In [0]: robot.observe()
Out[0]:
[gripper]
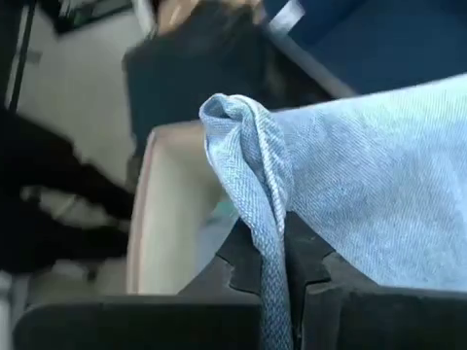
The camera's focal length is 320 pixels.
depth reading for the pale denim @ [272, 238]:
8.3 cm
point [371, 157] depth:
15.4 cm
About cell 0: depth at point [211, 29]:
51.0 cm
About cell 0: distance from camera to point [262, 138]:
10.4 cm
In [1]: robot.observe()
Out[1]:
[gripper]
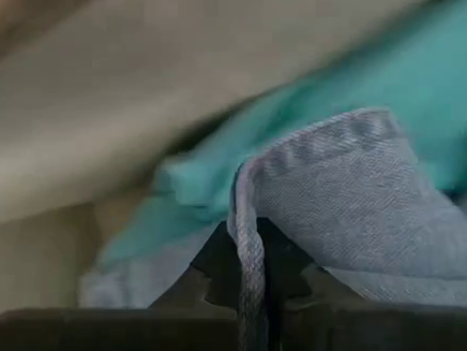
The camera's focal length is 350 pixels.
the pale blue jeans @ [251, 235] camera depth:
8.8 cm
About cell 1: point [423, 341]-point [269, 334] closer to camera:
Point [423, 341]
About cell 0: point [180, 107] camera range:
50.4 cm
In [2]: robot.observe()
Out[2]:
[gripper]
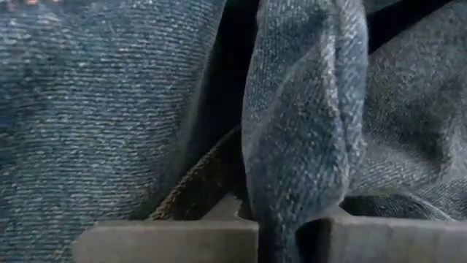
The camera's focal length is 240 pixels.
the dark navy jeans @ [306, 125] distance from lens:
6.5 cm
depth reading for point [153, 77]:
9.2 cm
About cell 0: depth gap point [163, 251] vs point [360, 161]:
18.4 cm
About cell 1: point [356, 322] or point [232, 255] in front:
Point [356, 322]
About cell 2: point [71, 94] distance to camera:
8.5 cm
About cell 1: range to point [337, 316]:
4.3 cm
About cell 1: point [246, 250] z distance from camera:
8.2 cm
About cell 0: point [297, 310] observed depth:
6.6 cm
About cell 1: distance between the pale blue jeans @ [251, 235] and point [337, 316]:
4.7 cm
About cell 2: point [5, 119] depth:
7.9 cm
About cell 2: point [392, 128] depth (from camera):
12.8 cm
